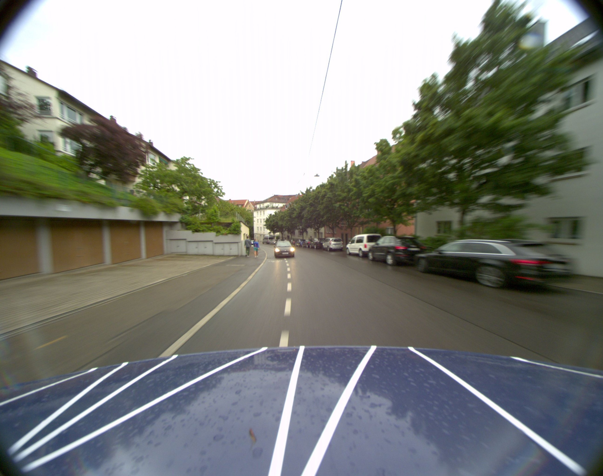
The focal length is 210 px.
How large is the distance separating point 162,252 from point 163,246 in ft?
1.65

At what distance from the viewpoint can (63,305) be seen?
203 inches

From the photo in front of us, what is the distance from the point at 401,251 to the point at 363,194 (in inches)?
266

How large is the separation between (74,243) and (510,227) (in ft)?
58.1

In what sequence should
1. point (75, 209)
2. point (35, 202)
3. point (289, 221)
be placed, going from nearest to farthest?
point (35, 202), point (75, 209), point (289, 221)

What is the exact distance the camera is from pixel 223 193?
2371 cm

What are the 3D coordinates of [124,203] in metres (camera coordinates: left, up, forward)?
(10.30, 2.11, 12.21)

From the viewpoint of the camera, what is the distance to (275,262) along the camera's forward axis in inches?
607

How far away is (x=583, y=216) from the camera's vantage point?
345 inches

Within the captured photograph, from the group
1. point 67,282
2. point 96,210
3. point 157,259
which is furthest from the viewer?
point 157,259

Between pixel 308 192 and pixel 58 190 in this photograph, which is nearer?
pixel 58 190

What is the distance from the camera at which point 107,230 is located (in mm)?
11280

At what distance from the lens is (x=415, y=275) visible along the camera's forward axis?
921 cm

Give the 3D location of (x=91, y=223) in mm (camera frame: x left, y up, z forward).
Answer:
(10321, 808, 10345)

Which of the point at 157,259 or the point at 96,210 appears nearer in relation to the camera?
the point at 96,210

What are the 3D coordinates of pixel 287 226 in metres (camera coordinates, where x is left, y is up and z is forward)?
(3.81, 3.60, 54.40)

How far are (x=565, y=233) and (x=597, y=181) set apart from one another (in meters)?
2.25

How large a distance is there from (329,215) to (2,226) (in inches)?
1003

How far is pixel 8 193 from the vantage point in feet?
20.9

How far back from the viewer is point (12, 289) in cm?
651

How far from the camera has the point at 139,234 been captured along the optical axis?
13.8 metres

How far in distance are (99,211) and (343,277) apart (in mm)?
11448

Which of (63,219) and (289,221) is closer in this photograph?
(63,219)
